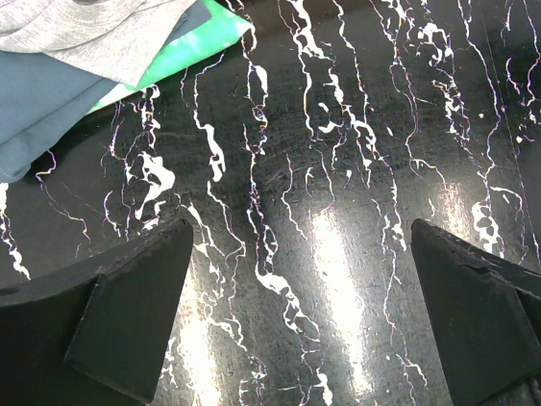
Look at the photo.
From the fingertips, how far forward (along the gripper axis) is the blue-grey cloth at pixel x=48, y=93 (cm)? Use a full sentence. For the fingertips to be even with the blue-grey cloth at pixel x=48, y=93, the arm must advance 15.1 centimetres.
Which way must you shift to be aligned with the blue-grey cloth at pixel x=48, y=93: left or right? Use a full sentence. From the hand's current position, the blue-grey cloth at pixel x=48, y=93 is to the left.
